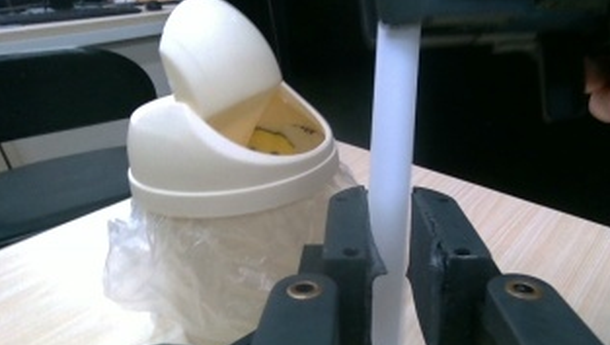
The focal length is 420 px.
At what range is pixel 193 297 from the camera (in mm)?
256

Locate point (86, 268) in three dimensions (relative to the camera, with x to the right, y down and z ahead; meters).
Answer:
(-0.204, 0.090, 0.413)

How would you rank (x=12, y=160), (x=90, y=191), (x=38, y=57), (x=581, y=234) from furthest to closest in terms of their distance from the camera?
(x=12, y=160) > (x=90, y=191) > (x=38, y=57) > (x=581, y=234)

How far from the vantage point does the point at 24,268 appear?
42.2 centimetres

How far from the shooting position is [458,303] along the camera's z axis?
2.98 inches

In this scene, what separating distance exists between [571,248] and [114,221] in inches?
15.28

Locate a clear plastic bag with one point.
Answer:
(158, 256)

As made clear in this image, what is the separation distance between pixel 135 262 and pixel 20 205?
0.943 m

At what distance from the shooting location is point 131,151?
25.5cm

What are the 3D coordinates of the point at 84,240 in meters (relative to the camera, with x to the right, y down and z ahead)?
(-0.226, 0.071, 0.457)

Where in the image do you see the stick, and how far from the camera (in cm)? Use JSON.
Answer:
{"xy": [392, 158], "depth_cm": 11.0}

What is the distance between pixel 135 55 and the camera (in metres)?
1.577

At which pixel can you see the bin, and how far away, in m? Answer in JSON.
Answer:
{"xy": [227, 158], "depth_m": 0.230}

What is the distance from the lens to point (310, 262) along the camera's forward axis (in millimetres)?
89

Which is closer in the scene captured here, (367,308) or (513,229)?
(367,308)

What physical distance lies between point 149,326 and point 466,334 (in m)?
0.316

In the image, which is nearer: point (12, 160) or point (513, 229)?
point (513, 229)

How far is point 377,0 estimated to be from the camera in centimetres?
10.9

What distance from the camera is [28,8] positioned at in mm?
1590

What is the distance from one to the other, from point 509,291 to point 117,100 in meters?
0.993
